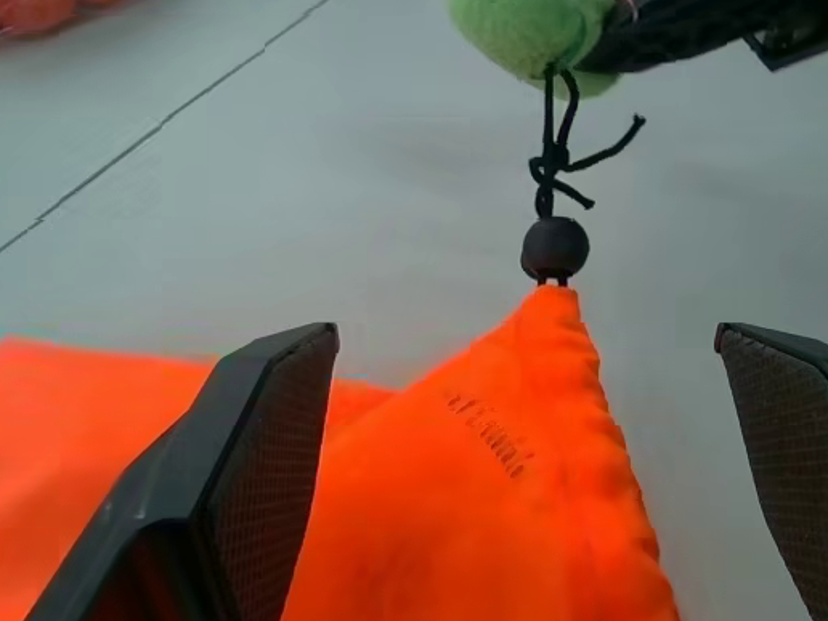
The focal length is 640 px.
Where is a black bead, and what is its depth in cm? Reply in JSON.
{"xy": [557, 247], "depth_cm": 15.6}
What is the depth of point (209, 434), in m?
0.066
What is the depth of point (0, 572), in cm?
12.9
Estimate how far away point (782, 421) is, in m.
0.084
